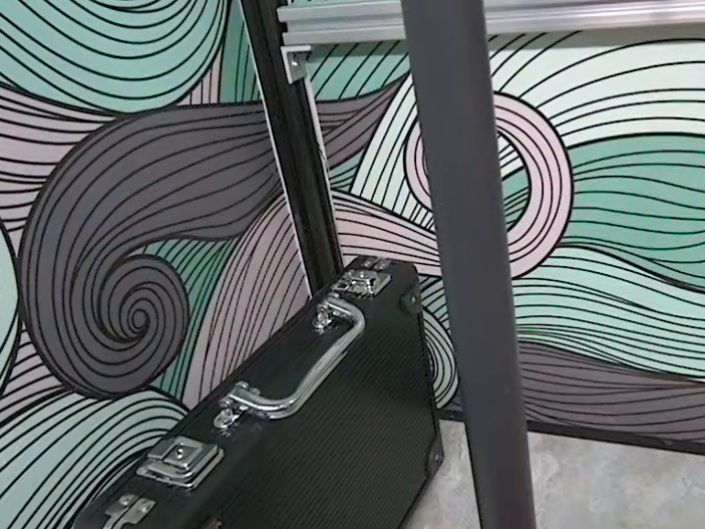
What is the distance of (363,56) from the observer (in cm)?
62.4

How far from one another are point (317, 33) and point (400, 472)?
0.364 m

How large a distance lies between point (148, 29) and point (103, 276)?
0.566 feet

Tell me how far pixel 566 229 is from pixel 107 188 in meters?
0.377

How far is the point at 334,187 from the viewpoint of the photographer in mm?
703

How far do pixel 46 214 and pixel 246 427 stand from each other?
18.6cm

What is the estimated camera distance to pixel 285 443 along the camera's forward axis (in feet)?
1.389

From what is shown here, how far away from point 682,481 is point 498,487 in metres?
0.429

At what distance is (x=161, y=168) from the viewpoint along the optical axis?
0.554 metres

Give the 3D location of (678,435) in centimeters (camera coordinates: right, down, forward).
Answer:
(33.2, 16.3, 63.3)

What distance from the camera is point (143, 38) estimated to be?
53.2 cm

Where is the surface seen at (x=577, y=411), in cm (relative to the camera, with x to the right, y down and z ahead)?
(24.0, 14.6, 68.0)

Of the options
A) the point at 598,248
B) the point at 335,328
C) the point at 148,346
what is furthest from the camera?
the point at 598,248

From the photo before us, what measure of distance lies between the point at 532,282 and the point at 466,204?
478 mm

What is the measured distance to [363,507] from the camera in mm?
518

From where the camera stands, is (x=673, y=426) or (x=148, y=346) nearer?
(x=148, y=346)

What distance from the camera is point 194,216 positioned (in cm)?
58.5

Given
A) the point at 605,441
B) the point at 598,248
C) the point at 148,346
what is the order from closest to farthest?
the point at 148,346 < the point at 598,248 < the point at 605,441

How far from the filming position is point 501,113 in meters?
0.587

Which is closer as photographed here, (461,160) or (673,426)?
(461,160)

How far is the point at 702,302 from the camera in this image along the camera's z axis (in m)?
0.570

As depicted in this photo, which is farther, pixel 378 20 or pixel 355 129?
pixel 355 129

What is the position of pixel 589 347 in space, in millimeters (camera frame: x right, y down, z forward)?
(239, 79, 643)
